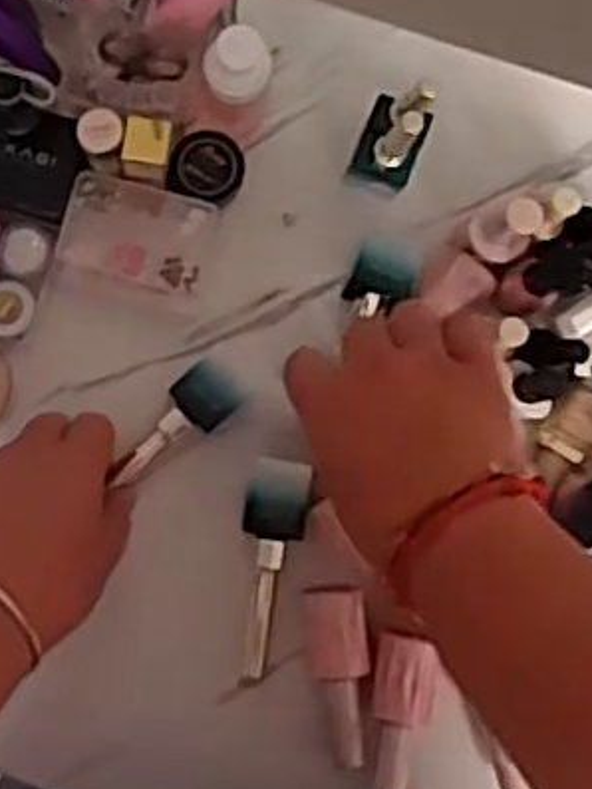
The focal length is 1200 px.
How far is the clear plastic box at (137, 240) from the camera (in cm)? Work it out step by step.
Edges: (63, 220), (211, 259)
True size ~ 8.1 cm
Apparent size = sqrt((211 - 63)**2 + (259 - 220)**2) = 153 px
Distance = focal length * true size / apparent size = 1200 * 8.1 / 153 = 63.5 cm
